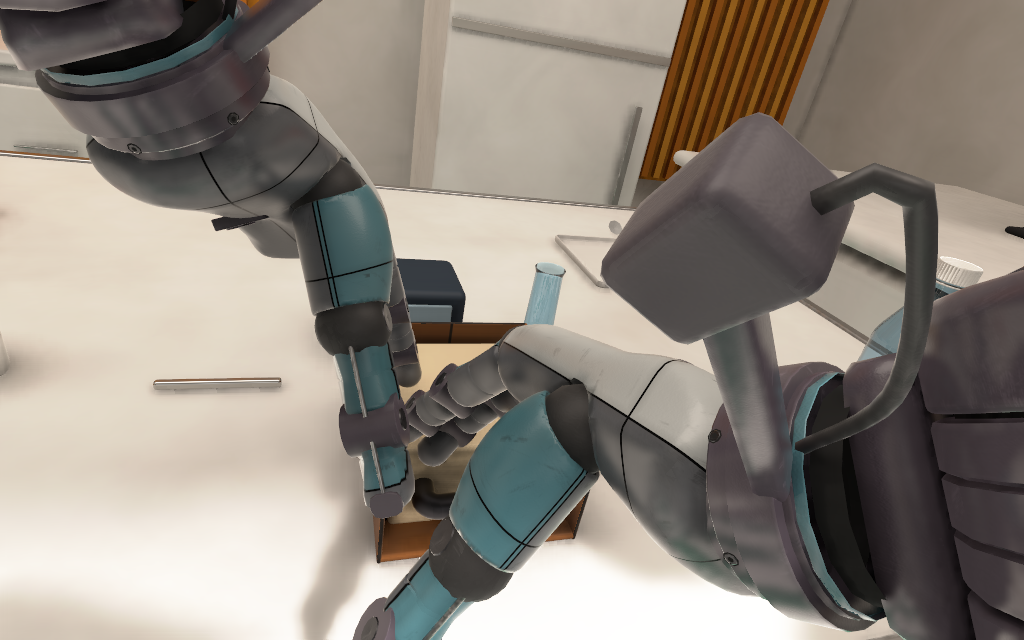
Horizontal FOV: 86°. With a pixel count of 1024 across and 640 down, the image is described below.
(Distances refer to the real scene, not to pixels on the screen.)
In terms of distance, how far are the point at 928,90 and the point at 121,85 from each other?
3.307 meters

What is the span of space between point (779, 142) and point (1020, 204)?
2.974m

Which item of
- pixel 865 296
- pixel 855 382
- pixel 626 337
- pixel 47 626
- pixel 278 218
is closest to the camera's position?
pixel 855 382

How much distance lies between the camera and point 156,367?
0.490m

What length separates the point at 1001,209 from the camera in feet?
6.245

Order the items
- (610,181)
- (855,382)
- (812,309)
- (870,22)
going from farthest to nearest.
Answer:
1. (870,22)
2. (610,181)
3. (812,309)
4. (855,382)

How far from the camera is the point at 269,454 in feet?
1.381

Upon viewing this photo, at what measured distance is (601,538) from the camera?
402 mm

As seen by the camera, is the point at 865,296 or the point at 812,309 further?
the point at 865,296

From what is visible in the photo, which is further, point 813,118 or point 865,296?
point 813,118

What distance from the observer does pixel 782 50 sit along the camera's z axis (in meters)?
2.761

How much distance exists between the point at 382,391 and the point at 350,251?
58 mm

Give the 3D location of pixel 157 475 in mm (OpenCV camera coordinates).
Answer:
(-249, 109, 386)

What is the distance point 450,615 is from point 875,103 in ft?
11.269

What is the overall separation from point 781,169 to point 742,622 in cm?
38.8

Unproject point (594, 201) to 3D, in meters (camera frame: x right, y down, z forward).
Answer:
(0.339, -0.487, 2.258)

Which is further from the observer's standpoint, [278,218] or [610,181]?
[610,181]

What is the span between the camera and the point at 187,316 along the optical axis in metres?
0.571

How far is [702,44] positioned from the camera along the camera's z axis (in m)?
2.652

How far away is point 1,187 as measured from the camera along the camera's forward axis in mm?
785

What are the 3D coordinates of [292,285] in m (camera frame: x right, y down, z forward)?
(-0.267, -0.042, 0.670)

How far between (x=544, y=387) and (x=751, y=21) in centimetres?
306.9

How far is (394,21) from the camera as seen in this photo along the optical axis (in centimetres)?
240.4
